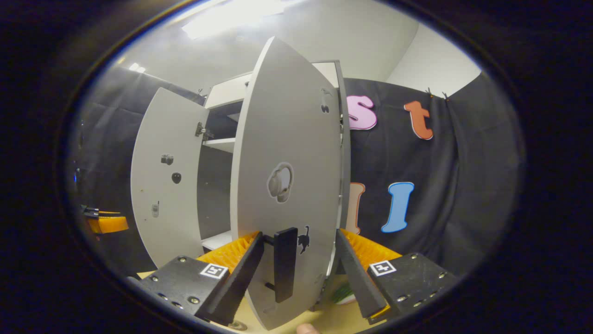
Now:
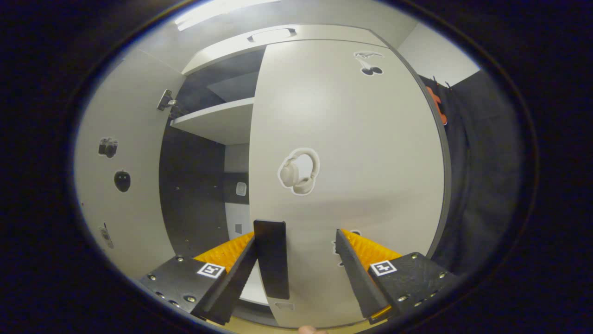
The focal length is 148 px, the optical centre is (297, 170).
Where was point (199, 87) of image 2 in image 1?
[221, 116]
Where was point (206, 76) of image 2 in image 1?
[225, 111]
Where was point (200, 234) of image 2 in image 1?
[217, 214]
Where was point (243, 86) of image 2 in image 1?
hidden
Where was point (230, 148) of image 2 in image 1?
hidden
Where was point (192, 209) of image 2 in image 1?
[214, 197]
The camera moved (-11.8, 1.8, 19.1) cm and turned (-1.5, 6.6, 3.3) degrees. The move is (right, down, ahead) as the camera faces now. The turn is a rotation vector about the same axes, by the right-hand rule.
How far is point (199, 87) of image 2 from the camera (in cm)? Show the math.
Same point in image 1: (221, 116)
Lens distortion: too large to triangulate
Depth ≈ 28.3 cm
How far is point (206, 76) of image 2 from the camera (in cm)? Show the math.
Same point in image 1: (225, 111)
Lens distortion: too large to triangulate
Depth ≈ 25.4 cm
